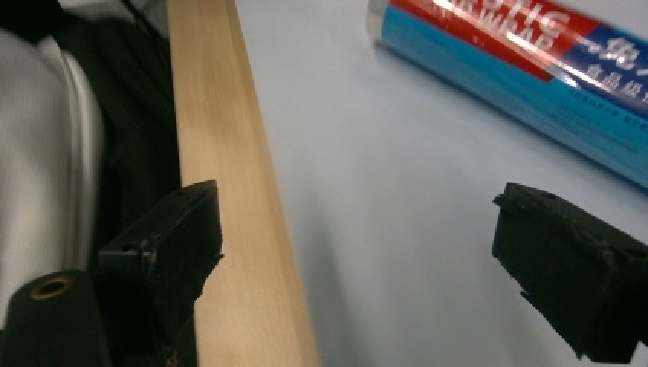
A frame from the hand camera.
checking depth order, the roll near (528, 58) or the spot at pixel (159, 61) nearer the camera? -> roll near (528, 58)
